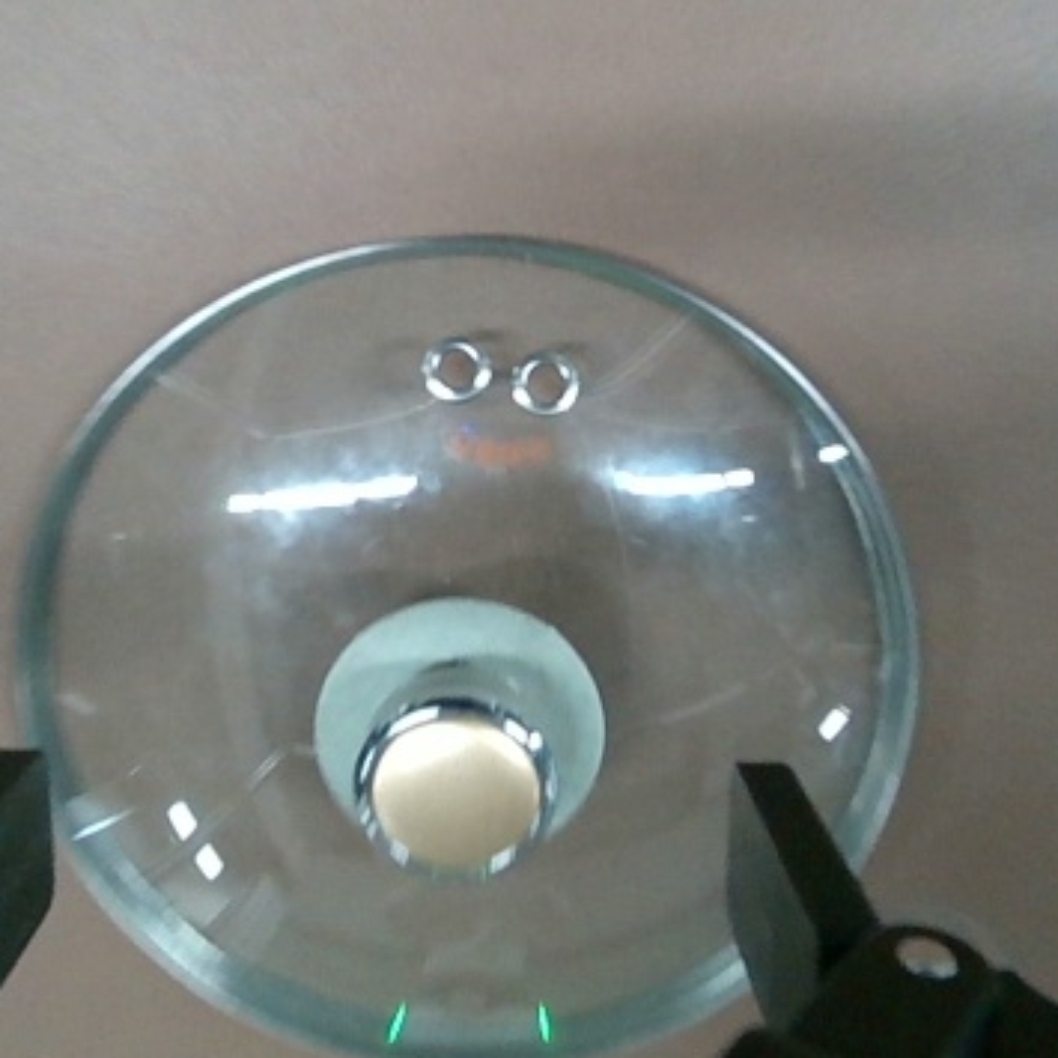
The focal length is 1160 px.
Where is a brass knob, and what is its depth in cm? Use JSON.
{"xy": [457, 785], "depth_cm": 25.6}
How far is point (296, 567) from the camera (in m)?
0.304
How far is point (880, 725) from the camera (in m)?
0.310
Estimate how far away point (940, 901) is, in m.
0.324
